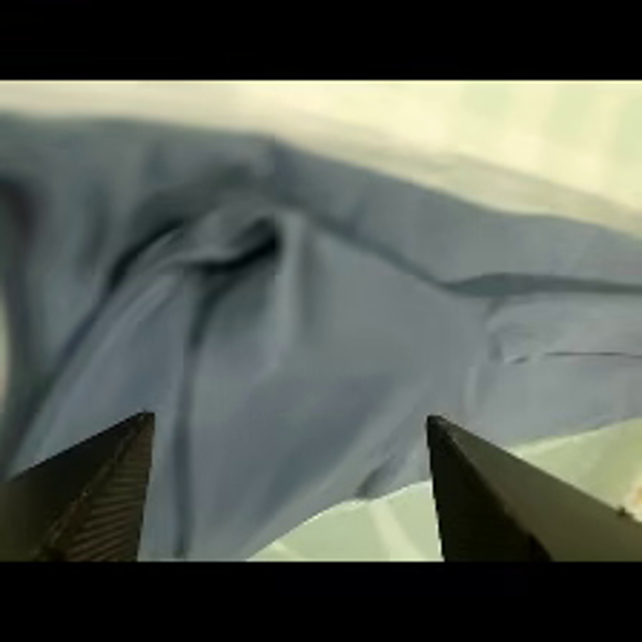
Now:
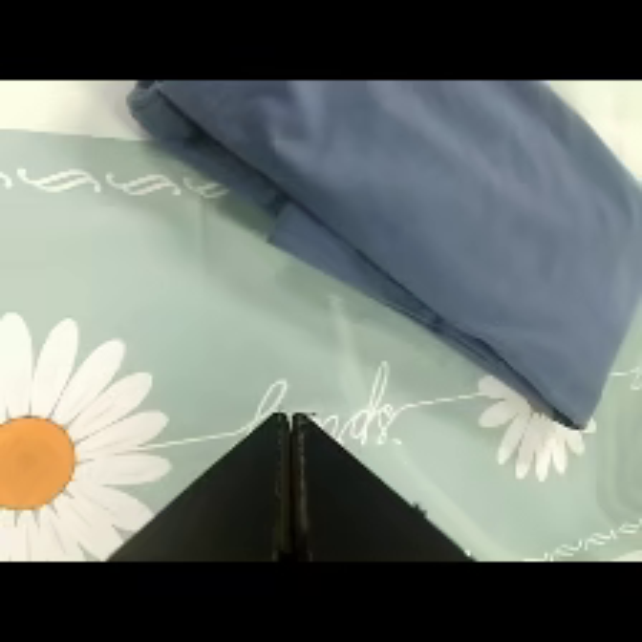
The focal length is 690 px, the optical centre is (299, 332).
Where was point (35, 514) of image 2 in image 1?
out of view
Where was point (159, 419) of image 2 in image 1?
out of view
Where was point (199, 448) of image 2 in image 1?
out of view
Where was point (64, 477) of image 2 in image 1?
out of view
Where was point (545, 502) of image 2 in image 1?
out of view
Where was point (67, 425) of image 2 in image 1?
out of view
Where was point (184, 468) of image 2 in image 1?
out of view
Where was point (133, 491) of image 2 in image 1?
out of view
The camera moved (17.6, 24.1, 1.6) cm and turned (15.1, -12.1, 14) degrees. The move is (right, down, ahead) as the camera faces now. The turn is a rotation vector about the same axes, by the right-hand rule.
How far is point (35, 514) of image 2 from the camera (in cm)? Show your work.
Same point in image 1: out of view, so can't triangulate
Estimated depth ≈ 27.9 cm
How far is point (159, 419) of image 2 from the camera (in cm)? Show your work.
Same point in image 1: out of view, so can't triangulate
Estimated depth ≈ 30.6 cm
